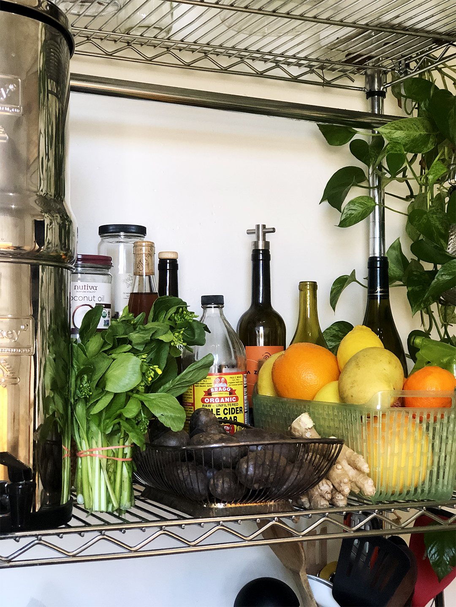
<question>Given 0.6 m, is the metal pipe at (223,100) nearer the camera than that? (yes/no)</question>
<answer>no</answer>
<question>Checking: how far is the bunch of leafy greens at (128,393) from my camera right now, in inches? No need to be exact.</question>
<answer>48 in or so.</answer>
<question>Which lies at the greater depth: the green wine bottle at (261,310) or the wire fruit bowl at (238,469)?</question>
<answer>The green wine bottle is farther.</answer>
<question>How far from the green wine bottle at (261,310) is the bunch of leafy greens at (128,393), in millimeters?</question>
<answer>I'd say 459 mm.</answer>
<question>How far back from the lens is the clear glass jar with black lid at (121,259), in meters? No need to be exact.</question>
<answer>Roughly 1.51 m.</answer>
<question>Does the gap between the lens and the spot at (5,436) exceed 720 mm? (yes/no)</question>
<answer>yes</answer>
